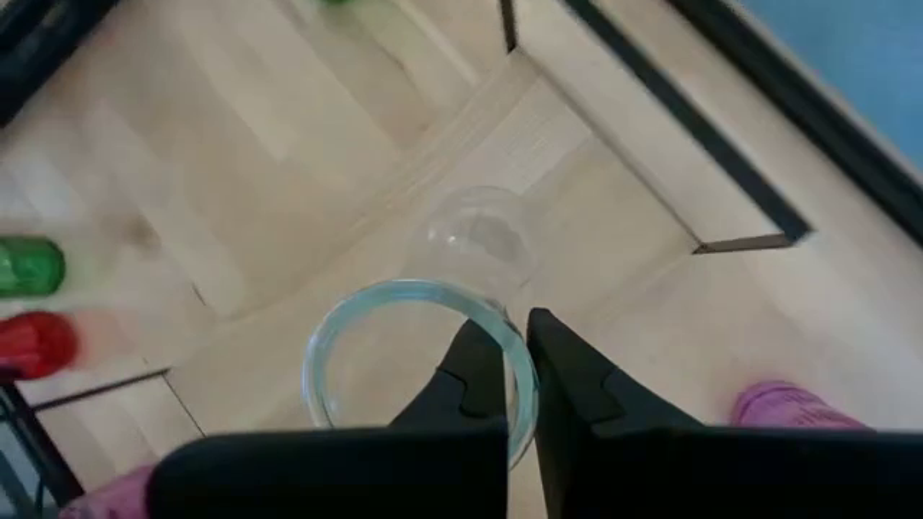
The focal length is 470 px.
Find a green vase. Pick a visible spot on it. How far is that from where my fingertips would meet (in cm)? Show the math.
Where the fingertips would meet: at (504, 337), depth ≈ 10.9 cm
Green vase: at (31, 253), depth ≈ 45.3 cm
Forward = object depth − fingertip depth = 45.3 − 10.9 = 34.4 cm
Right of the fingertips ≈ -42.8 cm
Down from the fingertips ≈ -2.3 cm
Straight-line distance = √(forward² + right² + down²) = √(34.4² + (-42.8)² + (-2.3)²) = 55.0 cm
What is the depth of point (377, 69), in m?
0.416
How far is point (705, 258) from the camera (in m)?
0.364
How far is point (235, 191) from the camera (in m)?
0.441
